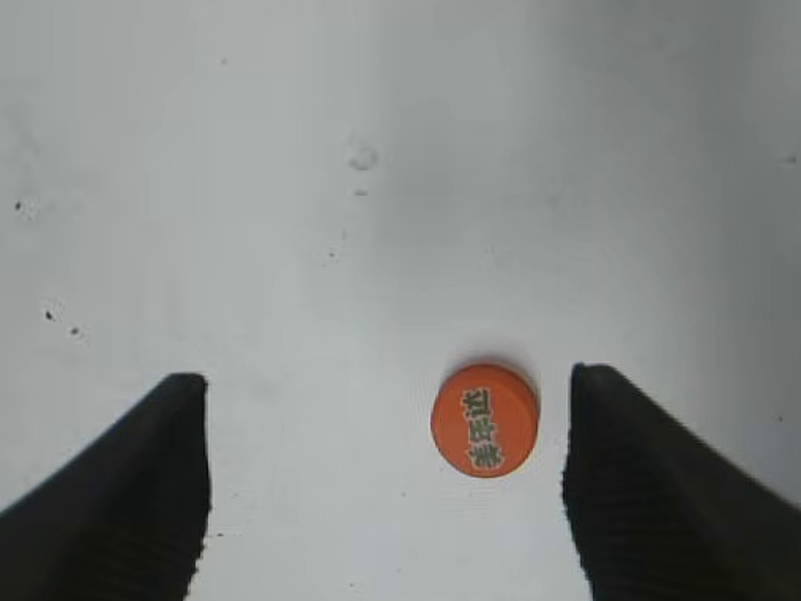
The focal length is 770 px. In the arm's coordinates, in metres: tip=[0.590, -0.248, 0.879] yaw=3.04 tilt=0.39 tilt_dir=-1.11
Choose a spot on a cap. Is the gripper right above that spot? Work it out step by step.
Cap: pixel (484, 418)
Where the gripper would land: (455, 325)
Offset right in the image ≈ 0.009 m
Offset up in the image ≈ -0.023 m
Image right, in the arm's axes = (cos(yaw), sin(yaw)) = (cos(3.04), sin(3.04)) = (-0.995, 0.101)
Image up, in the arm's axes = (-sin(yaw), cos(yaw)) = (-0.101, -0.995)
Move = offset right × image right + offset up × image up = 0.009 × (-0.995, 0.101) + (-0.023) × (-0.101, -0.995) = (-0.007, 0.024) m
New position = tip + move = (0.590, -0.248) + (-0.007, 0.024) = (0.583, -0.224) m
Distance to move = √((-0.007)² + 0.024²) = 0.025 m
Lined up (within 0.02 m)? 0.025 ≥ 0.02, so no
